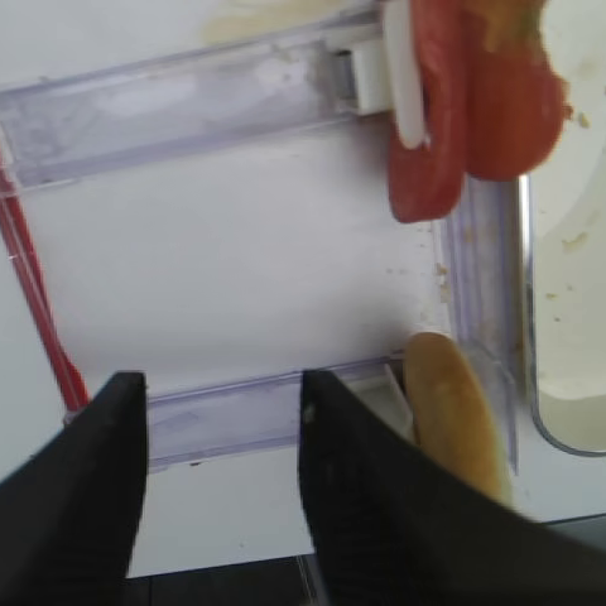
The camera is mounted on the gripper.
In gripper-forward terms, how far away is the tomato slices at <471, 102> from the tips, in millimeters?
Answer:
79 mm
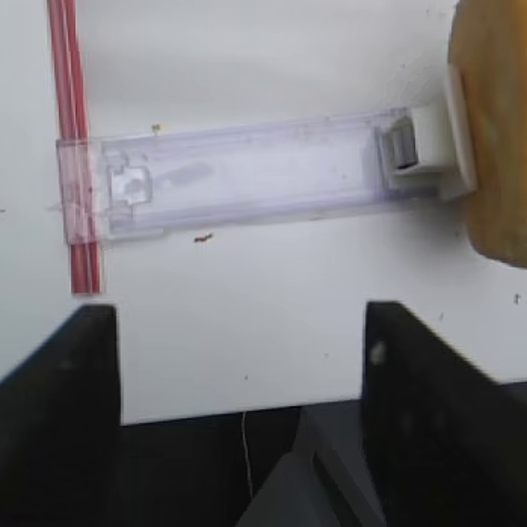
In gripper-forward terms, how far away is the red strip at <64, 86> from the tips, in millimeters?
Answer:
175 mm
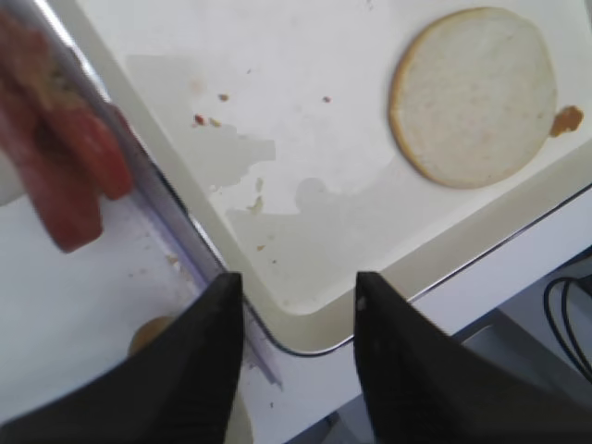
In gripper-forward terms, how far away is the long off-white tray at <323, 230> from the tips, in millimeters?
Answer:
117 mm
